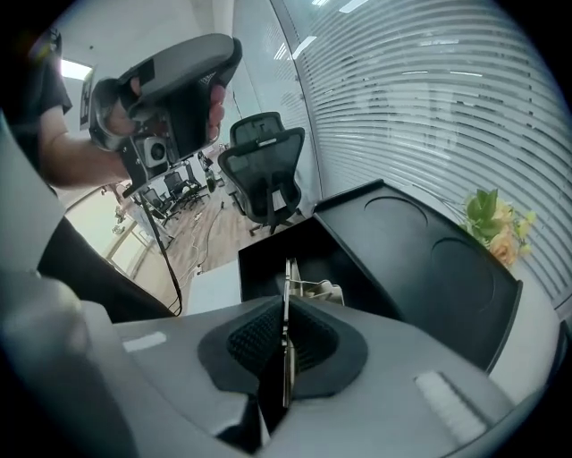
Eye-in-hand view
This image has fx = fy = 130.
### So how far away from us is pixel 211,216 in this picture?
98.2 inches

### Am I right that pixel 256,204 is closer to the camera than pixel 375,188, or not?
No

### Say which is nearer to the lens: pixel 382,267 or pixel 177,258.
Pixel 382,267

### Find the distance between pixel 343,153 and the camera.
23.1 inches

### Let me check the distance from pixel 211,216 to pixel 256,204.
76.9 inches

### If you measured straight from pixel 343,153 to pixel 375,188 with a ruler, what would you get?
19.9 inches

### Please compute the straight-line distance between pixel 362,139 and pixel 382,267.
21.6 inches

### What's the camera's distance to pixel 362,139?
17.5 inches

